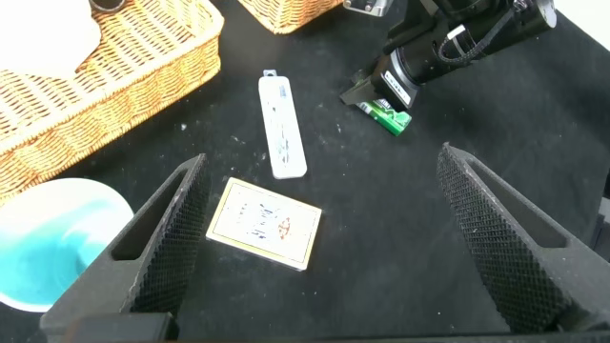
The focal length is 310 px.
Prompt: From the camera, how far is the surface at (x=358, y=254)? (Unit: cm)
Response: 32

Prompt: Does the camera see the surface at (x=592, y=314) from a shorter distance than the surface at (x=103, y=122)? Return a boolean.
Response: true

Prompt: What distance separates the surface at (x=317, y=244) from the camera? (Unit: cm)
Response: 31

Prompt: distance camera the surface at (x=131, y=322)
(Unit: cm)
Response: 6

Prompt: How far away does the surface at (x=481, y=160) sit from the point where this was shot? (Unit: cm)
Response: 41

Prompt: Looking at this photo, what's the depth of the surface at (x=309, y=98)? (Unit: cm)
Response: 38

Prompt: Give the 3D distance separating the surface at (x=103, y=122) and the surface at (x=358, y=254). (Unit: cm)
Response: 28

